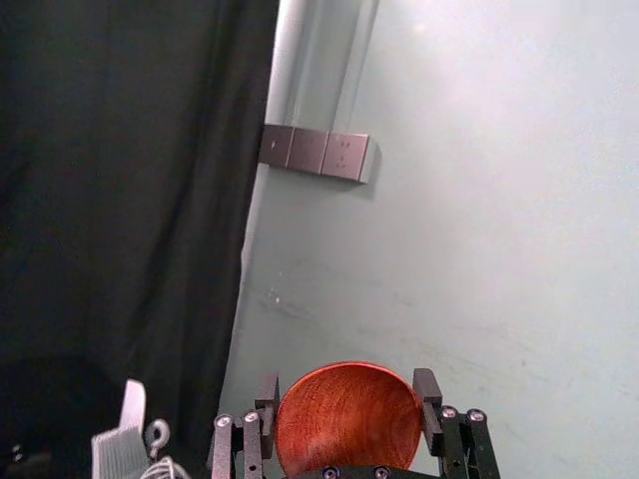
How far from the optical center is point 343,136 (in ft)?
2.468

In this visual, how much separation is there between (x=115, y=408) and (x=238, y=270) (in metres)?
0.367

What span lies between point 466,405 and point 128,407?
0.563 metres

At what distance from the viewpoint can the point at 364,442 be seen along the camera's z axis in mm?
161

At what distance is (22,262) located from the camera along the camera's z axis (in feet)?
2.310

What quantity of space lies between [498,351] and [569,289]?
0.145 metres

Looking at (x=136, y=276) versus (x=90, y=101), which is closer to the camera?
(x=90, y=101)

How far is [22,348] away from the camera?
2.428ft

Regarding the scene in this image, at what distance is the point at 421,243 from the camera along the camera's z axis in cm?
71.0

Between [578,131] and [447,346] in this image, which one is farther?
[447,346]

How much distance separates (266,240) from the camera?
0.913m

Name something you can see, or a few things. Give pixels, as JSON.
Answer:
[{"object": "bowl", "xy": [347, 419]}]

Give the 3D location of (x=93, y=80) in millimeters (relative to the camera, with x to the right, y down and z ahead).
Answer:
(-401, -285, 693)

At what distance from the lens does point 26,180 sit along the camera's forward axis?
675 mm

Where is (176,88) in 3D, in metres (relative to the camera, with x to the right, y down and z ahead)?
(-0.282, -0.301, 0.773)

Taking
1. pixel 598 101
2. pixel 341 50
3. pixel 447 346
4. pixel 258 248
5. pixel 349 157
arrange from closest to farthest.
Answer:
pixel 598 101 < pixel 447 346 < pixel 349 157 < pixel 341 50 < pixel 258 248

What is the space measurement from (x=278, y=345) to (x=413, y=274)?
36.2 cm

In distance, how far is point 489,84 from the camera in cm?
64.7
